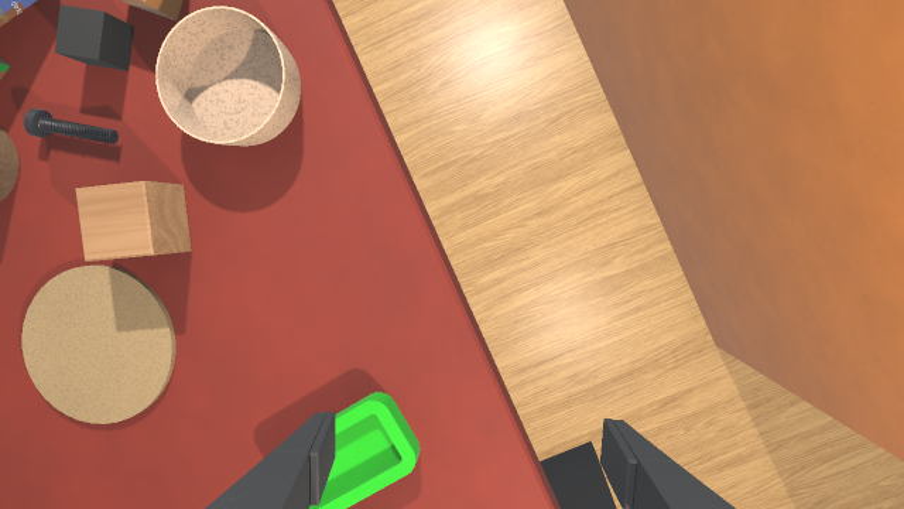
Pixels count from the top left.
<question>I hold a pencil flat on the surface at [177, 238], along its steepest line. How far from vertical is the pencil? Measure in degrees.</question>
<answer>0</answer>
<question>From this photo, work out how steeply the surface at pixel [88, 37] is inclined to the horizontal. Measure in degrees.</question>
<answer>0</answer>
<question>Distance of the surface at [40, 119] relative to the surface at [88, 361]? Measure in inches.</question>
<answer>5</answer>
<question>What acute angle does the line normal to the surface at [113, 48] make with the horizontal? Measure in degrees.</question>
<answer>0</answer>
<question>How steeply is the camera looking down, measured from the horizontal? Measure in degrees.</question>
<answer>83</answer>
